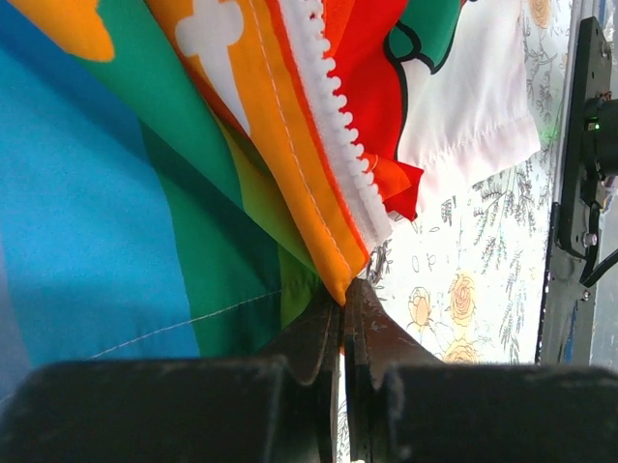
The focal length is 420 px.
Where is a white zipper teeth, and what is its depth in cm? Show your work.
Pixel: (357, 166)
Endpoints: (316, 127), (352, 116)
Span in pixels = √((352 - 316)² + (127 - 116)²) = 38 px
Physical span ≈ 1.0 cm
Depth = focal length · physical span / span in pixels = 420 · 1.0 / 38 = 11.1 cm
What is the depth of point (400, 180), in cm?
15.2
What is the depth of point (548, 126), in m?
0.311
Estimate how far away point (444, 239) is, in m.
0.211
